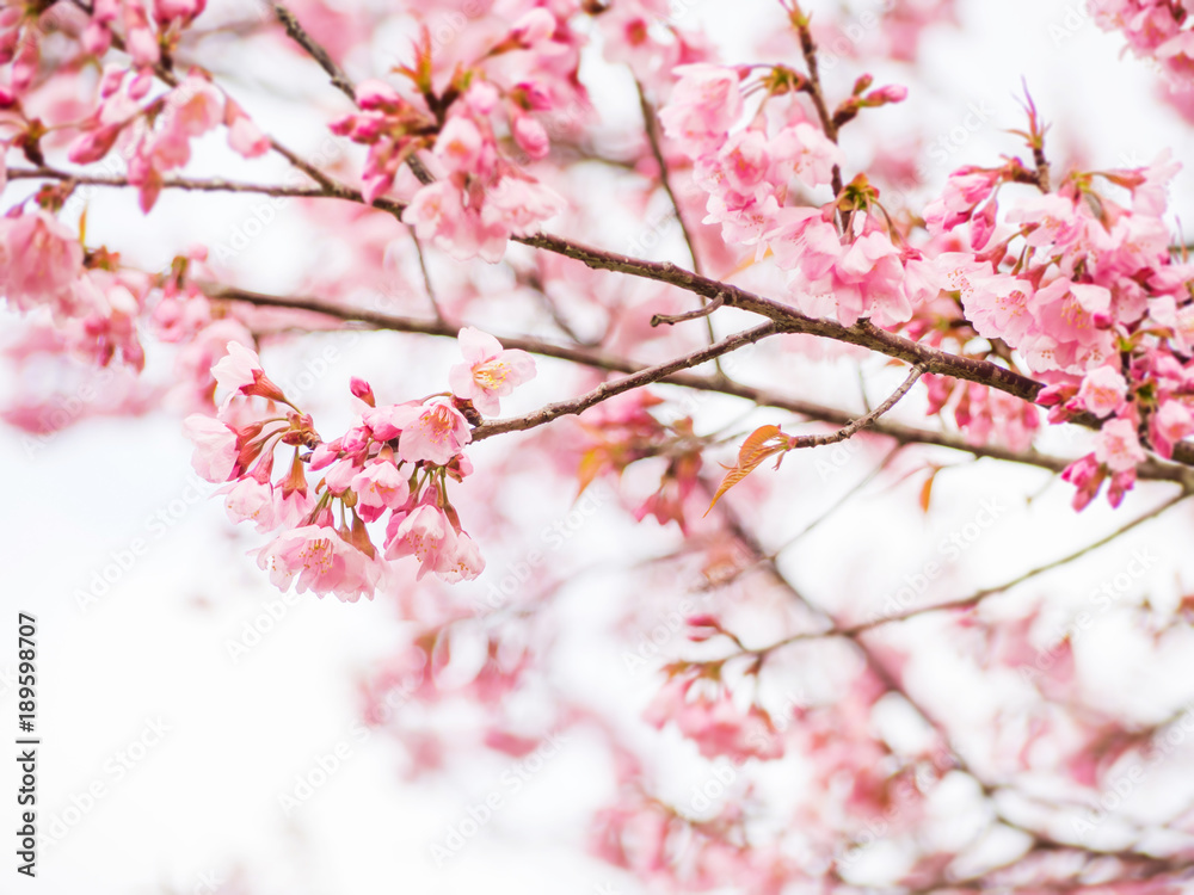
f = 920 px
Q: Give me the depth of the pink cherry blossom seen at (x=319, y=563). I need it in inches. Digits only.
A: 8.8
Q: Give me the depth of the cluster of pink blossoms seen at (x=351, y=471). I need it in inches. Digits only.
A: 8.2
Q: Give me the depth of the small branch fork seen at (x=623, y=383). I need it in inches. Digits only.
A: 7.8
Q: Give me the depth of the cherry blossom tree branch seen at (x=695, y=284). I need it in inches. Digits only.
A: 8.1
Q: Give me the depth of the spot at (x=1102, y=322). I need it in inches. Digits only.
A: 8.9
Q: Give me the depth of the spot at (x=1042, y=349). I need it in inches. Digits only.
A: 9.3
